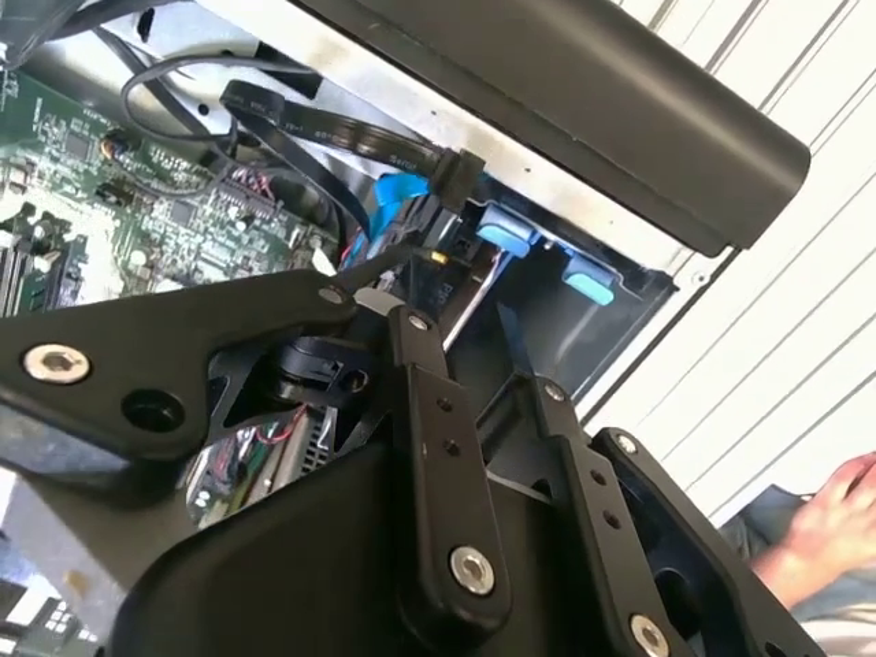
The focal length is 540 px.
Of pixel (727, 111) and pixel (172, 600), pixel (172, 600) is higher.
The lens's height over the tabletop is 304 mm.
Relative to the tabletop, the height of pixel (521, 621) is 264 mm.
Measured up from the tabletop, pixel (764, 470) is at 0 mm.
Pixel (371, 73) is 160 mm above the tabletop.
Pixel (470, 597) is 267 mm above the tabletop.
